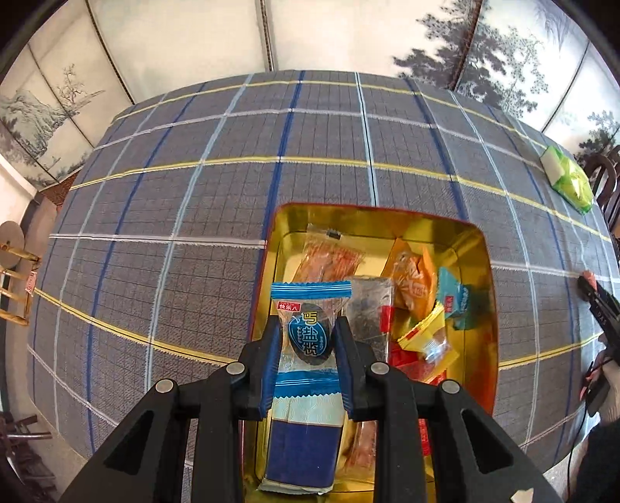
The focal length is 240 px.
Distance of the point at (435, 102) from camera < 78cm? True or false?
true

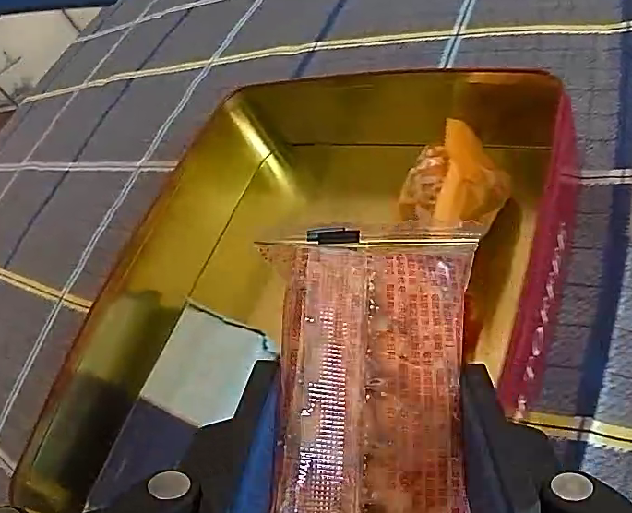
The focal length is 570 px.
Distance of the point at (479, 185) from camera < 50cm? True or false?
true

